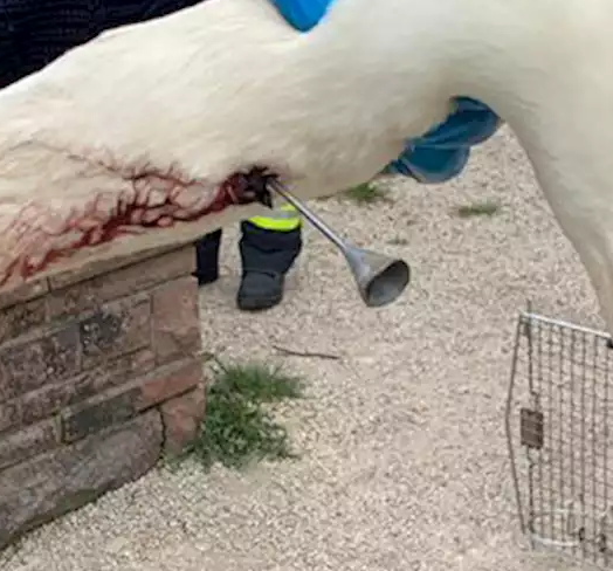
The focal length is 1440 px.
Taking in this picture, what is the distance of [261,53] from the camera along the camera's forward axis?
101 cm

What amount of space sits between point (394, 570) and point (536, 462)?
0.50 meters

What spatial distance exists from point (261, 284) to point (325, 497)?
3.59ft

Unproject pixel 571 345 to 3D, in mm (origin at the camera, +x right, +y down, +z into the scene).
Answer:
(731, 164, 4038)

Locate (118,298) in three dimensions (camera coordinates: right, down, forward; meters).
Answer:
(-0.47, 0.03, 3.56)

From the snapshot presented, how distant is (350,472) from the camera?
12.6 feet

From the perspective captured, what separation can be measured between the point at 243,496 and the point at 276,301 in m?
1.08

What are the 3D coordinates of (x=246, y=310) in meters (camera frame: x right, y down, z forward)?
(-0.20, 0.08, 4.66)

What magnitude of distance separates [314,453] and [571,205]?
2983 mm

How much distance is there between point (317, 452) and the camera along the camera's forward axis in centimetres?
393

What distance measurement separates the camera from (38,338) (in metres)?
3.41

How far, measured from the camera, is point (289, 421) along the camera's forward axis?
406 cm

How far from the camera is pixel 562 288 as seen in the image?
16.1ft

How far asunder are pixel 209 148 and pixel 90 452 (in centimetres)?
272

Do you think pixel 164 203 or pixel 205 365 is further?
pixel 205 365

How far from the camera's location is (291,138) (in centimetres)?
103

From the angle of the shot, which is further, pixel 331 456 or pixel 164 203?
pixel 331 456

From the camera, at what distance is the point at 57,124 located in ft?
3.33

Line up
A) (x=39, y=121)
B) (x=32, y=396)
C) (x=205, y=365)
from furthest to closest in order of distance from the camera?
(x=205, y=365), (x=32, y=396), (x=39, y=121)

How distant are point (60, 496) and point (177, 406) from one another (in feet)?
1.35

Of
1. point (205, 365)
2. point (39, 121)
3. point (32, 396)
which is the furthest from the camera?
point (205, 365)

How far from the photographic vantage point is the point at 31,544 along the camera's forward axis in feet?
11.6
